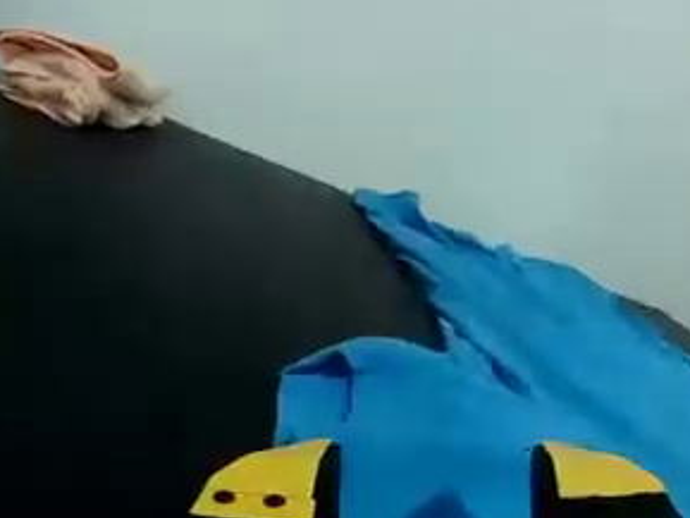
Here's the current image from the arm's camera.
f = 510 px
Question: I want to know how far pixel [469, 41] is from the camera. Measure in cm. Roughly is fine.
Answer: 64 cm

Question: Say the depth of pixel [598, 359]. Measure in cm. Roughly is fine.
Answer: 37 cm

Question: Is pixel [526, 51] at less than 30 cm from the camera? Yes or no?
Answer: no

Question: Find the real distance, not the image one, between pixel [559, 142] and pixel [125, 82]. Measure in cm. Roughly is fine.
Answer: 62 cm

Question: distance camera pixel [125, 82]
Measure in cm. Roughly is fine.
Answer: 39 cm

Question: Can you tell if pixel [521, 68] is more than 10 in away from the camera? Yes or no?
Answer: yes

